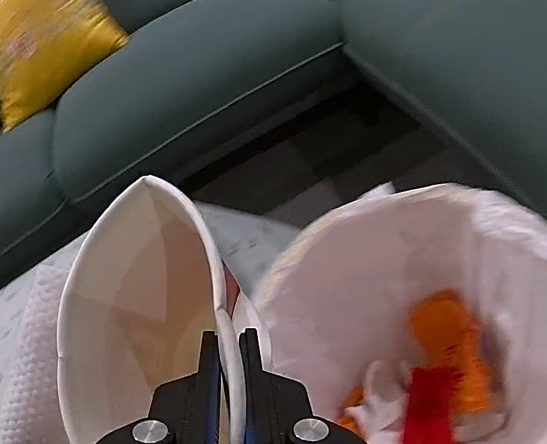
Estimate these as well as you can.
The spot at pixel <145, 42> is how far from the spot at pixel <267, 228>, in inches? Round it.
Around 27 inches, point to point.
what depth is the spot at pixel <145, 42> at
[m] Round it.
The spot at pixel <145, 42> sits about 0.99 metres away.
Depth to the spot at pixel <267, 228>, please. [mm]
Roughly 566 millimetres.
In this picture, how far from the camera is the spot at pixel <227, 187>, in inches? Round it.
I'd say 47 inches.
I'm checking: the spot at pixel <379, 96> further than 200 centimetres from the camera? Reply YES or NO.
NO
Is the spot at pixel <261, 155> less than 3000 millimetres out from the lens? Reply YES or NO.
YES
